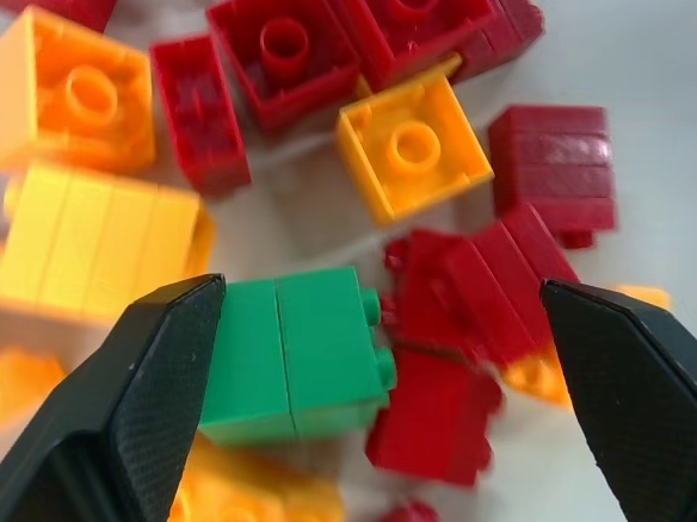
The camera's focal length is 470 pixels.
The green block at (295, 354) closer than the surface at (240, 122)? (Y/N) Y
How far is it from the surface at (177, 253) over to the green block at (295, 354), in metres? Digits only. 0.038
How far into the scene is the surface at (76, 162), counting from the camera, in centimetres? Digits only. 12.3
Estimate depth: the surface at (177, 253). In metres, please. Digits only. 0.111
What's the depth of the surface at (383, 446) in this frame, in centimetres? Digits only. 11.7
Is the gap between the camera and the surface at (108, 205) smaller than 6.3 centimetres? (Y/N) N
